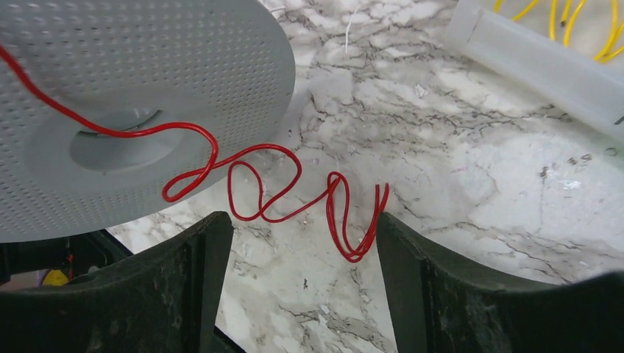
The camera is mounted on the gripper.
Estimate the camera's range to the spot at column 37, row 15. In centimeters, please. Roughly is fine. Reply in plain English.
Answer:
The z-distance from the camera to the spot at column 37, row 15 is 9 centimeters.
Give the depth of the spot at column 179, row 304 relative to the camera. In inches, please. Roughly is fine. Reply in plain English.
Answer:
The spot at column 179, row 304 appears at a camera distance of 4 inches.
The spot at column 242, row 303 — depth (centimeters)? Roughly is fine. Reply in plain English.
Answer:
The distance between the lens and the spot at column 242, row 303 is 31 centimeters.
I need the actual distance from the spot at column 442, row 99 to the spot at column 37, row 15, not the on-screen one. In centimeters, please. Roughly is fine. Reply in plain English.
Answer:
The 3D distance between the spot at column 442, row 99 and the spot at column 37, row 15 comes to 22 centimeters.
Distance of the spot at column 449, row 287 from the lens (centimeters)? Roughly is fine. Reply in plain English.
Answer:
Relative to the camera, the spot at column 449, row 287 sits at a depth of 7 centimeters.
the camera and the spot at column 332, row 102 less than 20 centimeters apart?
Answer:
No
